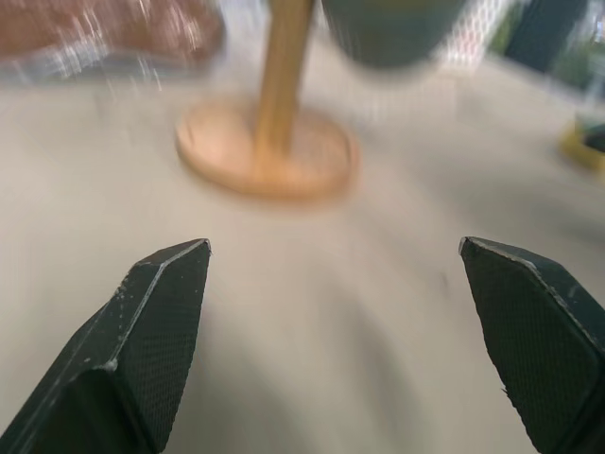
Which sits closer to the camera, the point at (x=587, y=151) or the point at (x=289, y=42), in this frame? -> point at (x=289, y=42)
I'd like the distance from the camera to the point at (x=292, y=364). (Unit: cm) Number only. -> 13.3
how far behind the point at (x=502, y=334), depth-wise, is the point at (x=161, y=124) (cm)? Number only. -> 16.8
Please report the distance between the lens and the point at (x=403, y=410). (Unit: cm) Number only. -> 12.6
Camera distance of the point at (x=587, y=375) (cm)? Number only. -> 5.9
